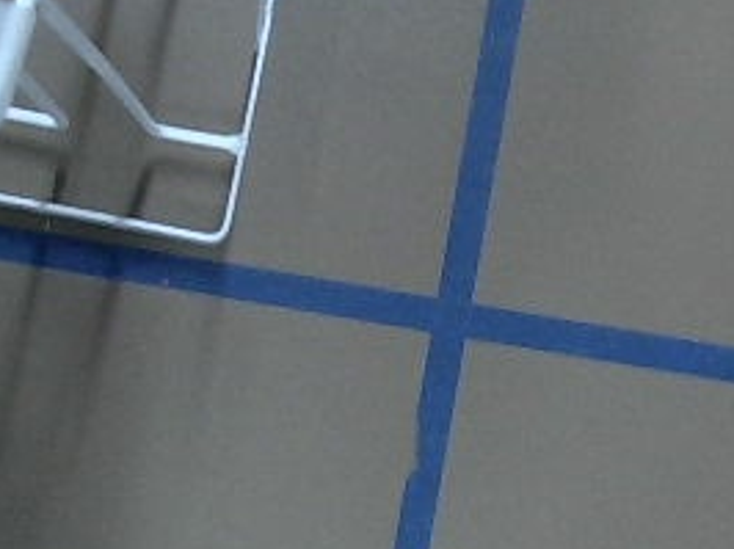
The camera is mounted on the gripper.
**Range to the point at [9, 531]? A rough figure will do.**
The depth is 35 centimeters.

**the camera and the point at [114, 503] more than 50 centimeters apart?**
no

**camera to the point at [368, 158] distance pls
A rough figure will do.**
It's 36 centimeters away.

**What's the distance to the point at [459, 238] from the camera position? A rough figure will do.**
I'd estimate 37 centimeters.

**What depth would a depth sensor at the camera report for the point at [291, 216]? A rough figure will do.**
Its depth is about 36 centimeters.

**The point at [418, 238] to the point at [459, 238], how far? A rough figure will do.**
1 centimeter or so.

